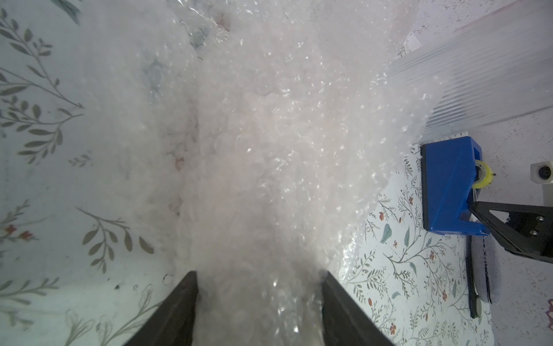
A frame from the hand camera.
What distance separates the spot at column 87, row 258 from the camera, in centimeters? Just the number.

11.0

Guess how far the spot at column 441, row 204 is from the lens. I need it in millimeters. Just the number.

323

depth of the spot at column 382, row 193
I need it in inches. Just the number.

10.9

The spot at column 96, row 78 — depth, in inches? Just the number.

4.8

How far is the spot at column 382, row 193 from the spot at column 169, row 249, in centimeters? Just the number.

27.6

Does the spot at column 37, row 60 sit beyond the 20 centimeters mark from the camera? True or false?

False.

